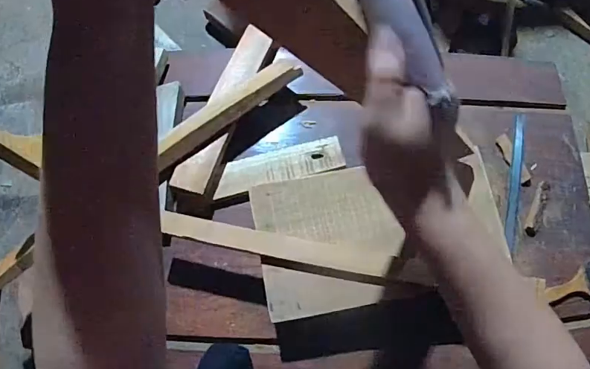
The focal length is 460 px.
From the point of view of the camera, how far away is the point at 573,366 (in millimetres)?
246

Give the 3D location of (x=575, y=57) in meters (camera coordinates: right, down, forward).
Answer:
(0.598, -0.277, 0.825)

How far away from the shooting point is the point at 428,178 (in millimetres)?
257

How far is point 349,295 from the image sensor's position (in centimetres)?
52.0

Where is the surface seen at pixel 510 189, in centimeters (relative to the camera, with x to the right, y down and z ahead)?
(31.6, 0.9, 61.8)

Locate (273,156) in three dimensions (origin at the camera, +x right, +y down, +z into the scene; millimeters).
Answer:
(-31, -40, 647)

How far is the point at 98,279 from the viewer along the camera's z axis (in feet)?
0.65

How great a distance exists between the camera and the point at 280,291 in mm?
525

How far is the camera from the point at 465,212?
26.9cm

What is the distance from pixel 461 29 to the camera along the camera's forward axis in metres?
0.83

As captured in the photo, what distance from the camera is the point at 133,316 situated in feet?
0.71

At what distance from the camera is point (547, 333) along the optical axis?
10.12 inches
